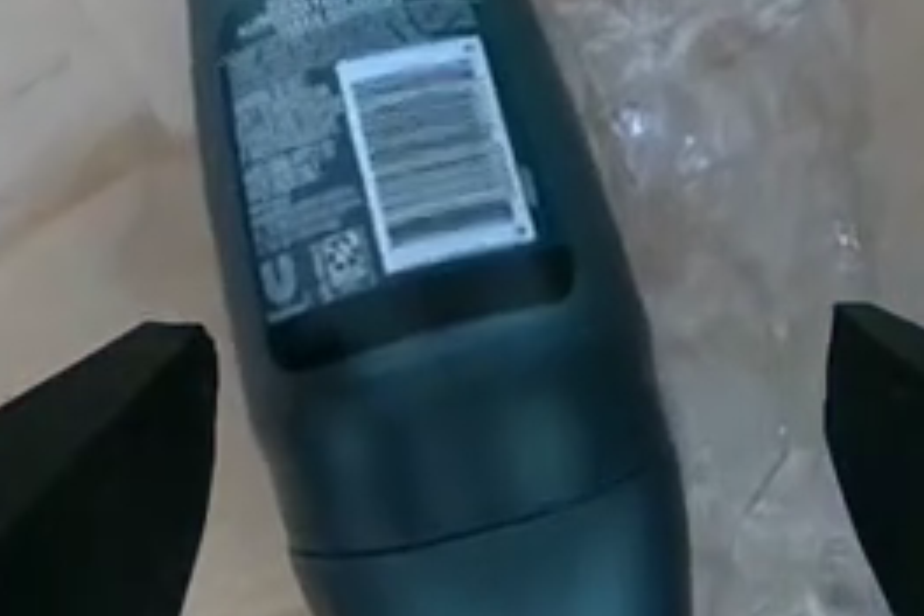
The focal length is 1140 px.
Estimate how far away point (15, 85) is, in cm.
15.0
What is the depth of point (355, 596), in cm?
10.9
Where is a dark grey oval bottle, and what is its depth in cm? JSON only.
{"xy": [397, 218], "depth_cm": 10.9}
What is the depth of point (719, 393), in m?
0.157
